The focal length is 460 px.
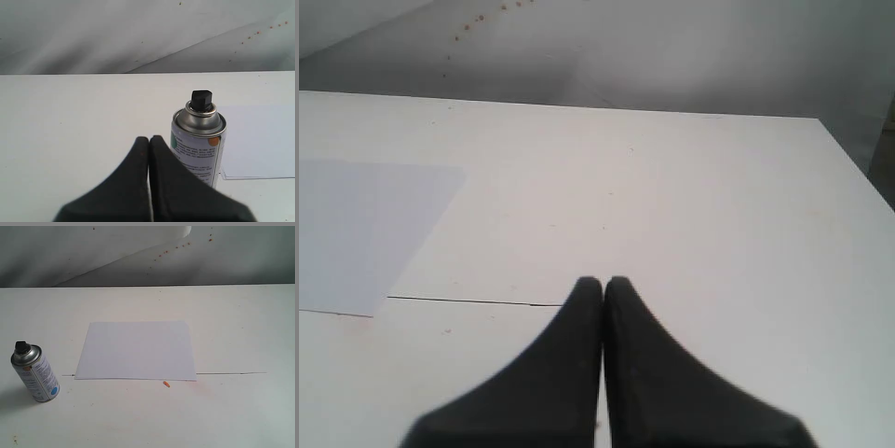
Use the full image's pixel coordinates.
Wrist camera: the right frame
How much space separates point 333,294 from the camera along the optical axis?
1.155 feet

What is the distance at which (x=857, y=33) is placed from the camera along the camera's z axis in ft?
2.09

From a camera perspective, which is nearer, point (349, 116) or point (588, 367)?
point (588, 367)

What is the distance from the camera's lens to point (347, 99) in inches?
26.07

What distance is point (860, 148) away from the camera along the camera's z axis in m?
0.74

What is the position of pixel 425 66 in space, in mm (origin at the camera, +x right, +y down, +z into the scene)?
(-267, -216, 723)

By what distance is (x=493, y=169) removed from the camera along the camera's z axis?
20.21 inches

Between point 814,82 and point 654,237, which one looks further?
point 814,82

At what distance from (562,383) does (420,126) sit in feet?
1.94

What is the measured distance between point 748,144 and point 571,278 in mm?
332

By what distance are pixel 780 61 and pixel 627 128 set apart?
0.25 m

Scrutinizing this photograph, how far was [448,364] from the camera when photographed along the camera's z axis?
30.4 centimetres

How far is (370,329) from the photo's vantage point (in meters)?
0.33

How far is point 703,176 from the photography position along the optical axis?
517 mm

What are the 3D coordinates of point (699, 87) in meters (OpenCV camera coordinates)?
(0.157, -0.178, 0.702)

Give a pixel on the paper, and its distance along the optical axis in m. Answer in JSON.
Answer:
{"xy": [364, 228], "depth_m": 0.418}

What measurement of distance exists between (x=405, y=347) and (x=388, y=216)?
0.535ft

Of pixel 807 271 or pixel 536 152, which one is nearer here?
pixel 807 271
